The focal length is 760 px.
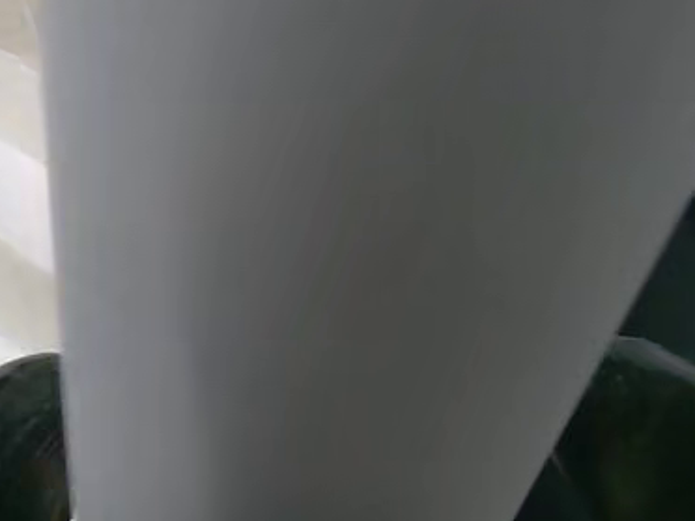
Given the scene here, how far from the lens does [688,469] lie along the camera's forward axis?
2.84 inches

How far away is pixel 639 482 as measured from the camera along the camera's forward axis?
3.02 inches

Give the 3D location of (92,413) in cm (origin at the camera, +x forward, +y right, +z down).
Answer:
(6.0, -2.1, 1.3)

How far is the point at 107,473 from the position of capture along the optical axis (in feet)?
0.198

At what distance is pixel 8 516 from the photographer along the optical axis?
0.197ft

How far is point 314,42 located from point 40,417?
44mm

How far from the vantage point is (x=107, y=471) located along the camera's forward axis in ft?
0.197

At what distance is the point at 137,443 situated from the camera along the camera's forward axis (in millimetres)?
56

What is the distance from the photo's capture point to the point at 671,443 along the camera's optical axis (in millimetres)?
74

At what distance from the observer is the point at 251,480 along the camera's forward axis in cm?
5.2

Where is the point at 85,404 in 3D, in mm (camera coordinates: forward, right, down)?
(60, -22, 12)

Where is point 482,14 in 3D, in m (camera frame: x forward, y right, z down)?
(0.042, 0.007, -0.013)

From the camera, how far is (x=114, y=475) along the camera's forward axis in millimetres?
59
